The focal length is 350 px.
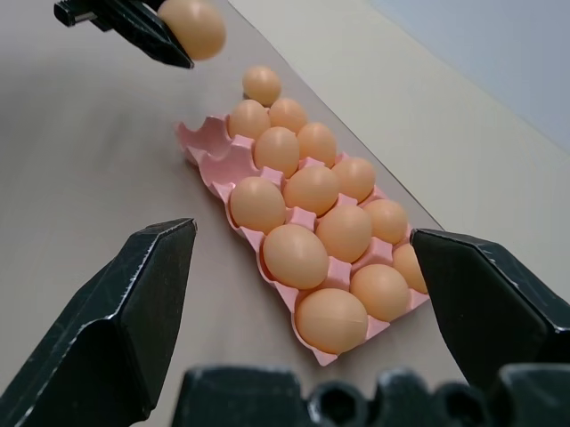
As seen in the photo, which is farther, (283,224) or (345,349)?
(283,224)

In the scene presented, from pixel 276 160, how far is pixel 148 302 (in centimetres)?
23.2

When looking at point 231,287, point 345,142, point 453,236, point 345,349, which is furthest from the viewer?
point 345,142

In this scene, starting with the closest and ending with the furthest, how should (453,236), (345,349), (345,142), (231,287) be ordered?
(453,236) < (345,349) < (231,287) < (345,142)

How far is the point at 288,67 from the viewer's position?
0.496m

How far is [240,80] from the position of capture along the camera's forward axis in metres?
0.436

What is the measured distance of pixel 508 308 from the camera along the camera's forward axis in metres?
0.064

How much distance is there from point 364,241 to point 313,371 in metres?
0.093

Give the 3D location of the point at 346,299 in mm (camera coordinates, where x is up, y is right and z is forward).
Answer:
(-53, 39, 213)

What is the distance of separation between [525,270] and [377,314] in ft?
0.550

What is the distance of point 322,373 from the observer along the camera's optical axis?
0.728 feet

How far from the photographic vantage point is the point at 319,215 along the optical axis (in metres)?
0.273

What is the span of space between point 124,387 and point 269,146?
246mm

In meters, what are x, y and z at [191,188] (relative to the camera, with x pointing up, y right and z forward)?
(0.020, -0.075, 0.297)

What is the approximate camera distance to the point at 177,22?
0.242m

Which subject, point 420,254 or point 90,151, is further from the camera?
point 90,151

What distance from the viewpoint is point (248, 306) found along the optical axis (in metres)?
0.240

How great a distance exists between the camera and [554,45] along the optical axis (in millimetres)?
545

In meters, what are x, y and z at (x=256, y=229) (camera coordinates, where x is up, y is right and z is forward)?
(-0.012, -0.017, 0.243)

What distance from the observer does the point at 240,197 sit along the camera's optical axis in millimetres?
245

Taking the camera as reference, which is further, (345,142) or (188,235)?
(345,142)

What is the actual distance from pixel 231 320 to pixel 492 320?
184mm

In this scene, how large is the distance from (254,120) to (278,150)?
4.5 centimetres
